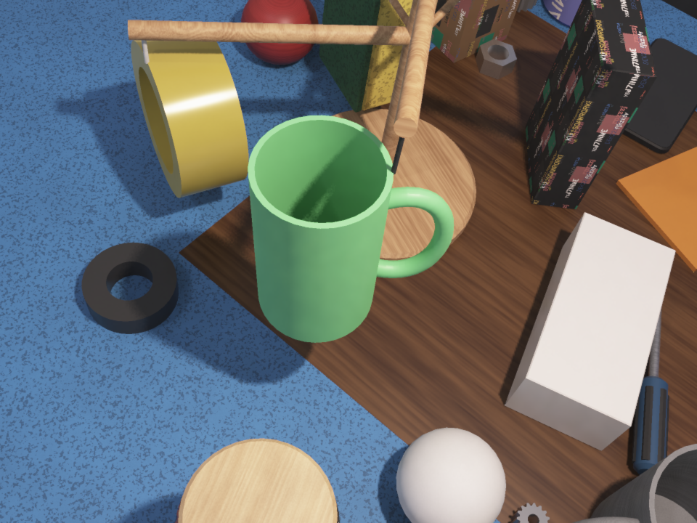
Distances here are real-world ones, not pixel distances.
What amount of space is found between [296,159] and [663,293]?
0.304 meters

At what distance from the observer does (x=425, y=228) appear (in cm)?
58.8

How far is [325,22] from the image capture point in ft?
2.029

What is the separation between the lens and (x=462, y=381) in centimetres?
53.6

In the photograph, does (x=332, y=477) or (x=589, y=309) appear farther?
(x=589, y=309)

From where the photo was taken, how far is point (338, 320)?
15.98 inches

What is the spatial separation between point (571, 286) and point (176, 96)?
0.299 m

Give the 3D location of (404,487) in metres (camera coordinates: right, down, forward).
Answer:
(0.033, 0.134, 0.445)

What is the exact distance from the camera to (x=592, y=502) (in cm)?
49.9

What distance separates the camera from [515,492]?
1.630ft

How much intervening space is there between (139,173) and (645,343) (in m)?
0.402

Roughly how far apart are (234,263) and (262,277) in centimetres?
17.9

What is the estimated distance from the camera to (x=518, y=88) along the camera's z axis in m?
0.706

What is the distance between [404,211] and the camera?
59.5 centimetres

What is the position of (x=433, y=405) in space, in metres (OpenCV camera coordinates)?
(0.059, 0.101, 0.523)

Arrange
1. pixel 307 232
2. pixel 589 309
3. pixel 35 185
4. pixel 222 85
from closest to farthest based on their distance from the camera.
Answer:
pixel 307 232, pixel 222 85, pixel 589 309, pixel 35 185

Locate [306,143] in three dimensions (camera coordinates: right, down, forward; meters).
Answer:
(-0.021, -0.059, 0.376)

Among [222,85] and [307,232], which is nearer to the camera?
[307,232]

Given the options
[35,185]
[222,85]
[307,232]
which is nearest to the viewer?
[307,232]

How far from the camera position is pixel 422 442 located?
0.453 meters

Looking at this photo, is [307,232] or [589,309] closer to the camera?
[307,232]

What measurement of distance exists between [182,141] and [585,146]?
0.299 meters

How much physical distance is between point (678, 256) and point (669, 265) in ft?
0.257
